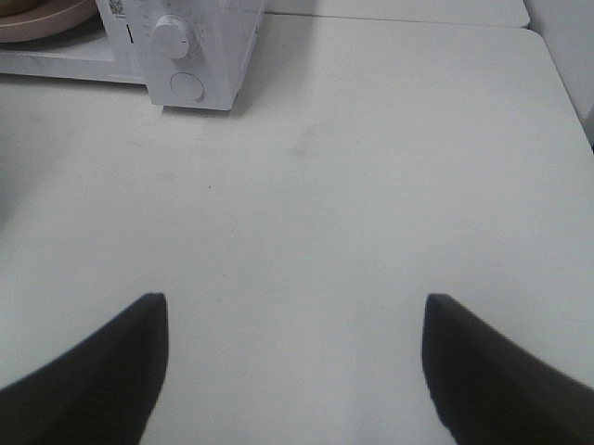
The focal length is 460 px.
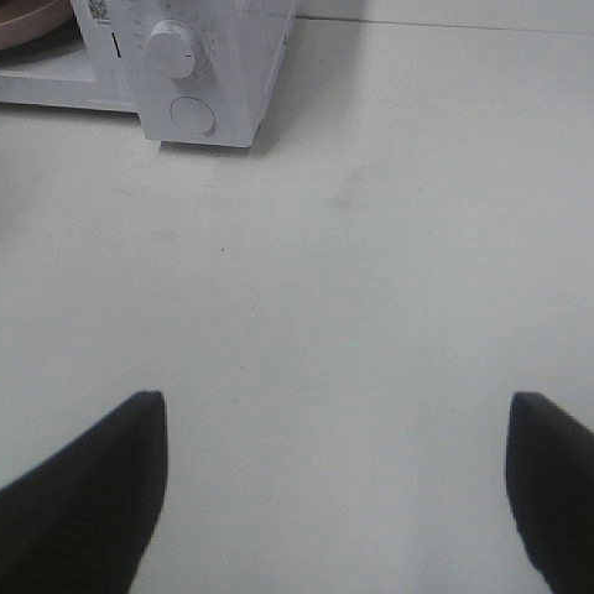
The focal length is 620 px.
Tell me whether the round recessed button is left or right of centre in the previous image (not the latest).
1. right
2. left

2.

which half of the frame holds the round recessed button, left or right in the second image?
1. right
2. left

2.

